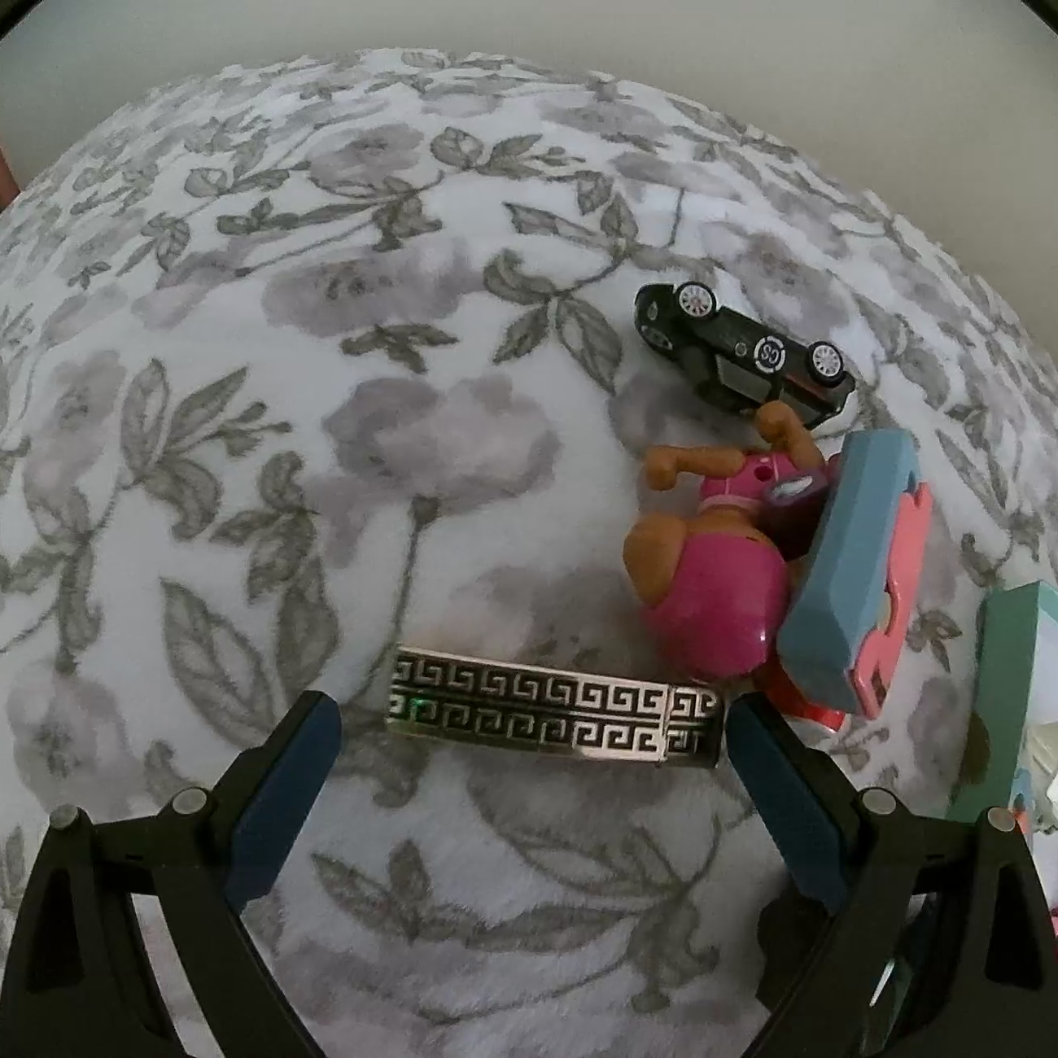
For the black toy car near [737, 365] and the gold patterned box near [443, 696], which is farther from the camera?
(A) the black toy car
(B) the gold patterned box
(A)

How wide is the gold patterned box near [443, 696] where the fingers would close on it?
0.7 in

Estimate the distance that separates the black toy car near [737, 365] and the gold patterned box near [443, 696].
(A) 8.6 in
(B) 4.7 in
(B)

